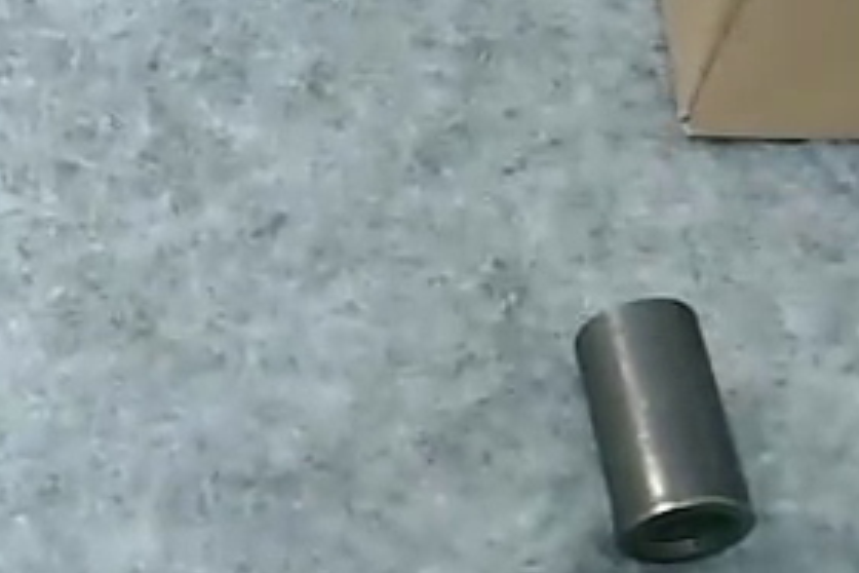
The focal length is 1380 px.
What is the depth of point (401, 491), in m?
0.175
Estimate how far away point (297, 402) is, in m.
0.179
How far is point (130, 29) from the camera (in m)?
0.211
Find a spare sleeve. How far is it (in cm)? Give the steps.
Pixel: (660, 429)
Edges: (628, 302), (693, 559)
Apparent size = sqrt((693 - 628)^2 + (559 - 302)^2) = 265 px
True size: about 3.5 cm
Distance from the camera = focal length * true size / apparent size = 1380 * 3.5 / 265 = 18.2 cm
